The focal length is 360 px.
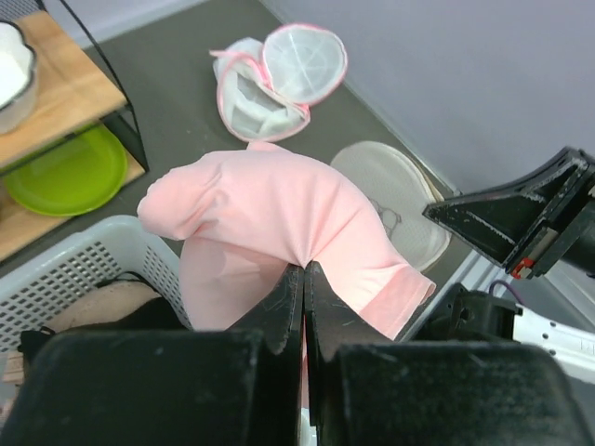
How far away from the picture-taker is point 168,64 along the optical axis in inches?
25.19

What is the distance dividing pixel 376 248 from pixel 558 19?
535 mm

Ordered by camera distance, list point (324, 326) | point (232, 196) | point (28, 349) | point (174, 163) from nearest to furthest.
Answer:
1. point (324, 326)
2. point (232, 196)
3. point (28, 349)
4. point (174, 163)

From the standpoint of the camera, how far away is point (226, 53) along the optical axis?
1.980 feet

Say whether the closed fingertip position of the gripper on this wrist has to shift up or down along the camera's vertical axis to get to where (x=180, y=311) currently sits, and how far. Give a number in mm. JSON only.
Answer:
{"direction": "down", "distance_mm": 95}

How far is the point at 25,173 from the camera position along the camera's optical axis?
0.480m

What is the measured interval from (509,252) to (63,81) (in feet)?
1.566

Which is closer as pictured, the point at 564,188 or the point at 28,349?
the point at 564,188

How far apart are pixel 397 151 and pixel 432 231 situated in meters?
0.084

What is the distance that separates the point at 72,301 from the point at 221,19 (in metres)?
0.578

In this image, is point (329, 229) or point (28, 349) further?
point (28, 349)

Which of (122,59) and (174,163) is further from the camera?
(122,59)

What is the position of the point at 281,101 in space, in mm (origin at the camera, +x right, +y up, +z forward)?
(-37, 216, 644)

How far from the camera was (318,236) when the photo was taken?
0.477 ft

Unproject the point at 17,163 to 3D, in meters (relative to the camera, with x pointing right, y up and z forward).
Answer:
(-0.287, 0.060, 0.361)

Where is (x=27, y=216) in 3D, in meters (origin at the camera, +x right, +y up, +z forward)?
(-0.364, 0.009, 0.475)

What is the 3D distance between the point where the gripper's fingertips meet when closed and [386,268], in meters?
0.042

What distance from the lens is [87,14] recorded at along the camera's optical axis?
0.603 meters

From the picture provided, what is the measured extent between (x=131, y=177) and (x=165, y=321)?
22.6 cm

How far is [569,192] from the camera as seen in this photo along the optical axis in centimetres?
25.8

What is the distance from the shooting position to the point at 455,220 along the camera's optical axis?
1.053ft

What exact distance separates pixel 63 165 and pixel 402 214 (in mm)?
461

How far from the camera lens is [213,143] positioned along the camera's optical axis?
0.605 meters

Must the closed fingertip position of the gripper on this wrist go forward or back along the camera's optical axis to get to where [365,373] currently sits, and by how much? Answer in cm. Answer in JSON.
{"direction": "back", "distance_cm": 11.7}

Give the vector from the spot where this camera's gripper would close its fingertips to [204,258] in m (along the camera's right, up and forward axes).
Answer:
(-0.043, 0.004, 0.007)

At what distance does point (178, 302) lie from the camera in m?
0.456

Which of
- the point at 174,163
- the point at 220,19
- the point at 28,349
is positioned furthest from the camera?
the point at 220,19
